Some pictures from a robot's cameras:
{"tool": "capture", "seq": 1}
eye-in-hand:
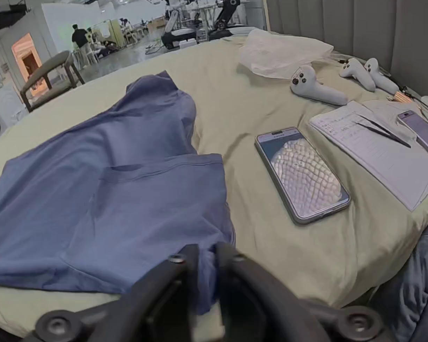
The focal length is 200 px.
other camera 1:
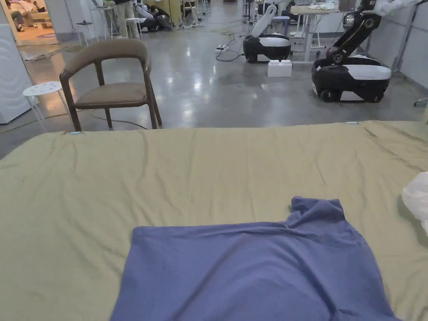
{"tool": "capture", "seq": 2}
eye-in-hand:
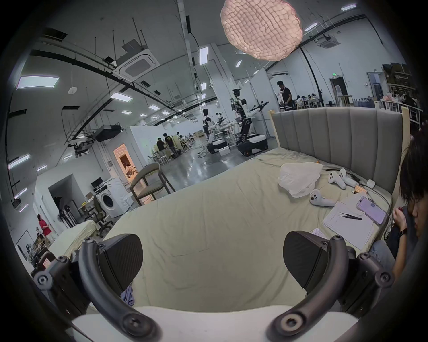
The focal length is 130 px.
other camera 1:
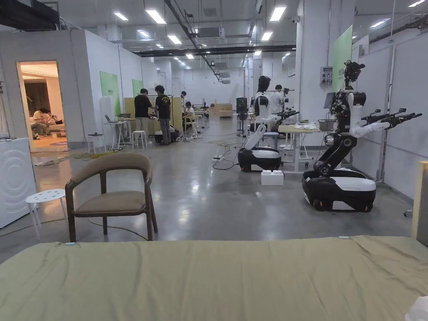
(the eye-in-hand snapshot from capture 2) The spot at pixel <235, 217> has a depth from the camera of 61.1 cm.
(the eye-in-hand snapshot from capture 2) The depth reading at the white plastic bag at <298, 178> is 56.7 cm.
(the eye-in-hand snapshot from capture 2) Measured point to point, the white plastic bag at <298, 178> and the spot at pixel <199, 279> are 64.8 cm apart.
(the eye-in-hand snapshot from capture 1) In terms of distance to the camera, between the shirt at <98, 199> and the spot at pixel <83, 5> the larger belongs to the spot at pixel <83, 5>.
